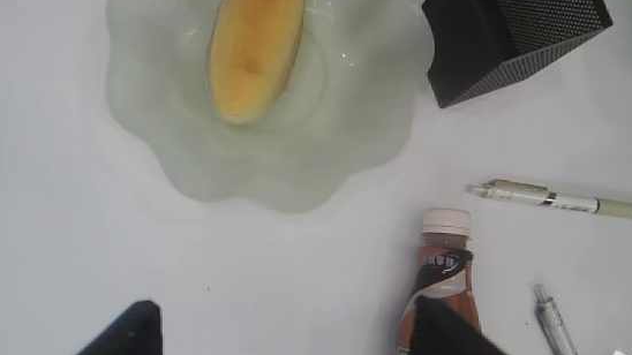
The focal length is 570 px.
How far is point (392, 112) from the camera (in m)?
0.384
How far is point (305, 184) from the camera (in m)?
0.380
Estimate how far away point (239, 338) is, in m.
0.406
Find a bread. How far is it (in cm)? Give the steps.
Location: (254, 47)
Endpoints: (214, 26), (296, 49)
Span in the image = sqrt((296 - 214)^2 + (49 - 26)^2) = 85 px
Physical span ≈ 5.6 cm
Distance = focal length * physical span / span in the image = 570 * 5.6 / 85 = 37.6 cm
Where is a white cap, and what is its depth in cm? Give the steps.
Location: (441, 220)
Endpoints: (423, 219), (469, 223)
Span in the image = sqrt((469 - 423)^2 + (223 - 219)^2) = 46 px
Physical span ≈ 3.0 cm
Distance = focal length * physical span / span in the image = 570 * 3.0 / 46 = 37.2 cm
